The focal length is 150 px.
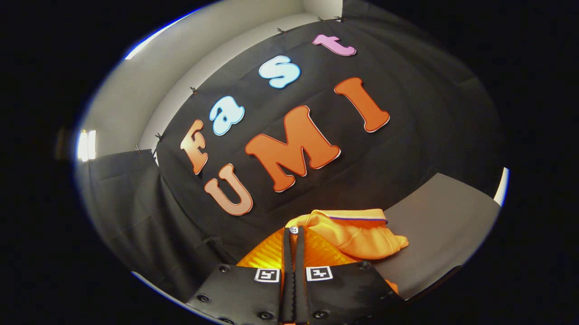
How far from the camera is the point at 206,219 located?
836mm

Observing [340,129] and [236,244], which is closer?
[340,129]

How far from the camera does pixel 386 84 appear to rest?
1.836 ft

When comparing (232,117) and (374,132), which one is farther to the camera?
(232,117)

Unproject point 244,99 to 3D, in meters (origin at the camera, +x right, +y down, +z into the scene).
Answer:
(-0.280, -0.446, 0.712)

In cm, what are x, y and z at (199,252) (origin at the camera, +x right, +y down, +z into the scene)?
(-61.4, 63.0, 66.1)

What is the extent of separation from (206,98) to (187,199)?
2.656 feet

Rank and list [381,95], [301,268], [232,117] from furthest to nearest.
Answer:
[232,117], [381,95], [301,268]

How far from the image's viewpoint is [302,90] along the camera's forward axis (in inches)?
25.57

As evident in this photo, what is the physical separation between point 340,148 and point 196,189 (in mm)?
925

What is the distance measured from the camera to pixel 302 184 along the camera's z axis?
2.321 feet

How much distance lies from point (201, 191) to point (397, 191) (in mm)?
1166

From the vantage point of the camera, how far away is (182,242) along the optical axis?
2.071ft

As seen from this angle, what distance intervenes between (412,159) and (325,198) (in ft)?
1.722

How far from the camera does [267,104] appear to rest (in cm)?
69.2

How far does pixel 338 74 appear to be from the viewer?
60.4cm

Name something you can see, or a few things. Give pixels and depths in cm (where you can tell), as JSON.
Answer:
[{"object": "orange garment", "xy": [357, 234]}, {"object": "side cloth panel", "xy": [131, 203]}, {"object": "black cloth wall", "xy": [407, 149], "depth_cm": 59.4}, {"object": "bright light", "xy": [84, 145]}, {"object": "grey table", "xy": [438, 225]}]

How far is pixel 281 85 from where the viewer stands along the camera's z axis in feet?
2.190
